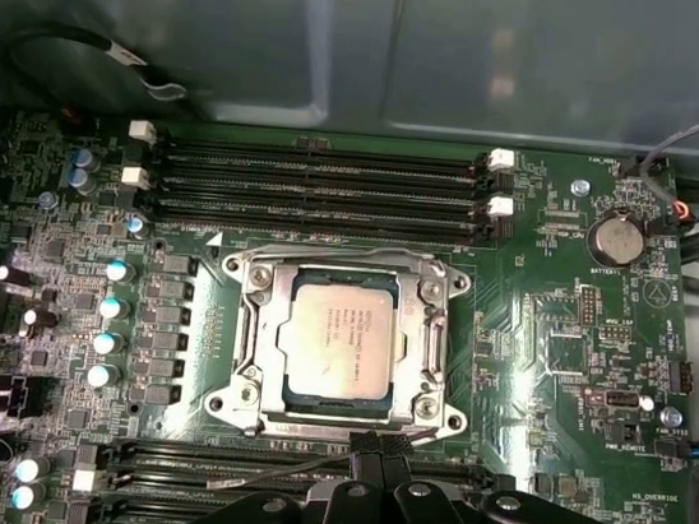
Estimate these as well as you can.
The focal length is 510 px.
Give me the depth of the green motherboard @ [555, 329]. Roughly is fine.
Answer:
21 cm.
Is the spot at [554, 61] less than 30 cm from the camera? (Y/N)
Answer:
Y
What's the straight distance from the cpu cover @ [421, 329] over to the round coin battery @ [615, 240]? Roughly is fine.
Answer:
My estimate is 9 cm.
